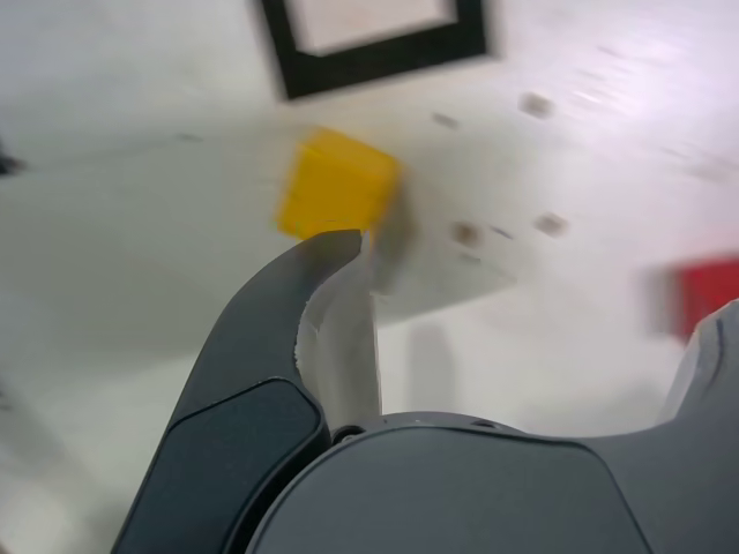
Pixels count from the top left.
Straight-line distance, the surface at x=546, y=275 to the red cube located at x=704, y=294: 7.1cm.
When the surface at x=544, y=323 and the surface at x=345, y=29 are compared by distance to the camera, the closer is the surface at x=345, y=29.
Straight-line distance, the yellow cube located at x=335, y=186 to the surface at x=684, y=79: 14.3cm.
Of the two, the surface at x=45, y=233 and the yellow cube located at x=335, y=186, the one nearest the camera is the yellow cube located at x=335, y=186.
The depth at the red cube located at x=704, y=294 is 21.0cm.
The distance from the surface at x=241, y=404 to the surface at x=544, y=323 is 20.3cm.
